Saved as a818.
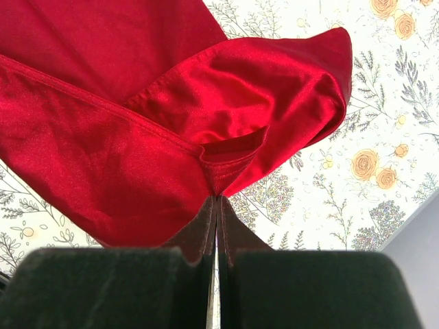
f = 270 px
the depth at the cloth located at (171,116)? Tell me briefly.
23.8 centimetres, roughly.
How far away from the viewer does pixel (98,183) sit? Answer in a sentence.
The camera is 23.5 centimetres from pixel (98,183).
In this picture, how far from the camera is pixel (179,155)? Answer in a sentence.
It's roughly 23.2 centimetres from the lens.
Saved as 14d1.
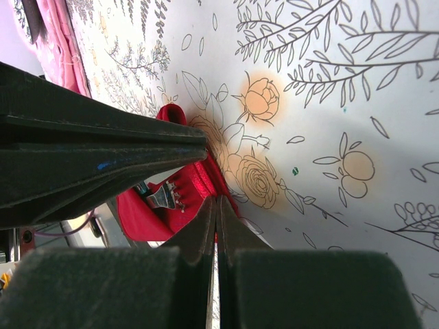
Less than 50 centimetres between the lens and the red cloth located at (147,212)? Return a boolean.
true
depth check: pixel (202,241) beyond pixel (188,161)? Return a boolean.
false
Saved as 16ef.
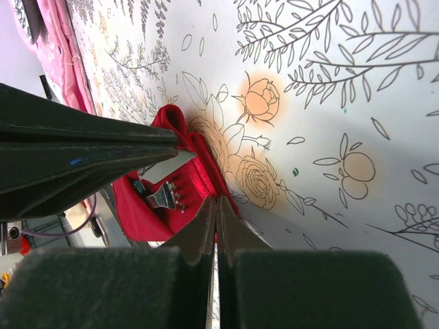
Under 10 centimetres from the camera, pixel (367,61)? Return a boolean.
true
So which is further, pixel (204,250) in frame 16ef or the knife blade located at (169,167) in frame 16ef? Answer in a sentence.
That's the knife blade located at (169,167) in frame 16ef.
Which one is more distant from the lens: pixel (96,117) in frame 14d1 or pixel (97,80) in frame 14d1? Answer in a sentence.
Pixel (97,80) in frame 14d1 is the farther one.
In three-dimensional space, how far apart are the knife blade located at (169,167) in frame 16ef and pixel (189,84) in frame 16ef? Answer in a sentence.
My estimate is 5.2 centimetres.
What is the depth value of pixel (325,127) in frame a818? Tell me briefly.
Estimated at 26.5 centimetres.
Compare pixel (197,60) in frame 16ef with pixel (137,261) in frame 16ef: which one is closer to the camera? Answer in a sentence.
It looks like pixel (137,261) in frame 16ef is nearer.
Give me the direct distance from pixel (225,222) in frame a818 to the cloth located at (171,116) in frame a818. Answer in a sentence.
I'd say 15.7 centimetres.
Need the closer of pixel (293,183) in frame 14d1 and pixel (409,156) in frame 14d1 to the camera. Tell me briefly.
pixel (409,156) in frame 14d1
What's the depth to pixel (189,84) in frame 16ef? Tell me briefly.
Roughly 14.6 centimetres from the viewpoint.
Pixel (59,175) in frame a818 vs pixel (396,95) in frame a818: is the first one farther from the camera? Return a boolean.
false
